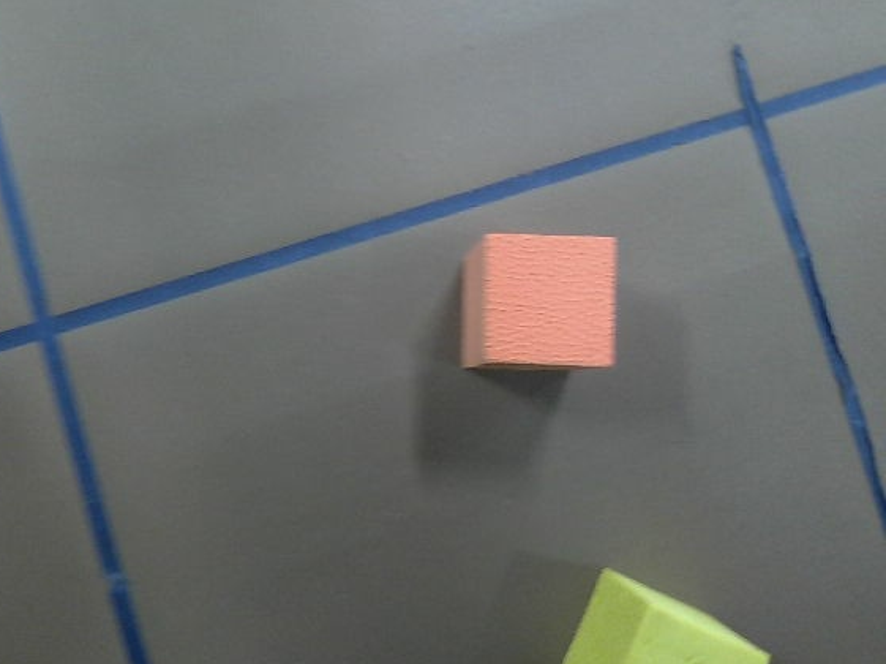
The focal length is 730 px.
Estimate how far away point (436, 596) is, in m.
0.38
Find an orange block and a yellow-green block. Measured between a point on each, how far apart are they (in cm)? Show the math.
Orange block: at (539, 301), depth ≈ 33.2 cm
Yellow-green block: at (665, 644), depth ≈ 32.2 cm
Difference across the image ≈ 16.0 cm
Depth difference = 33.2 − 32.2 = 1.0 cm
Total distance = √(difference across the image² + depth difference²) = √(16.0² + 1.0²) = 16.0 cm
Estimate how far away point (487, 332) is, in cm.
33.0
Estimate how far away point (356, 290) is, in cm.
39.2
